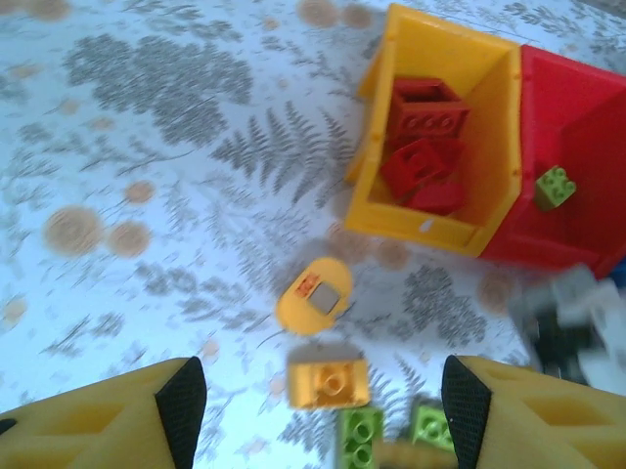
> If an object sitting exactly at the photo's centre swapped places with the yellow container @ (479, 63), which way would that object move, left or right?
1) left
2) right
2
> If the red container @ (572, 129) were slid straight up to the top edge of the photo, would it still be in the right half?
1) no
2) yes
2
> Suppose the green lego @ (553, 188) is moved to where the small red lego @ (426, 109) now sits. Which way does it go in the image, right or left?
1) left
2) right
1
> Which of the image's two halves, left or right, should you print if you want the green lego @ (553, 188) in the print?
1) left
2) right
2
